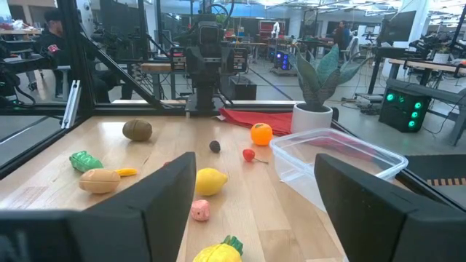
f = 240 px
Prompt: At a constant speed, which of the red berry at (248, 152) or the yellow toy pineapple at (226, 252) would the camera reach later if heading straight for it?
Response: the red berry

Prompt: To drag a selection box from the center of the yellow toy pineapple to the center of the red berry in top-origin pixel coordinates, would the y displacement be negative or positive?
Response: negative

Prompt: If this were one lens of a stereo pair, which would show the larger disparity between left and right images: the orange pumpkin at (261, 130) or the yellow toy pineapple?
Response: the yellow toy pineapple

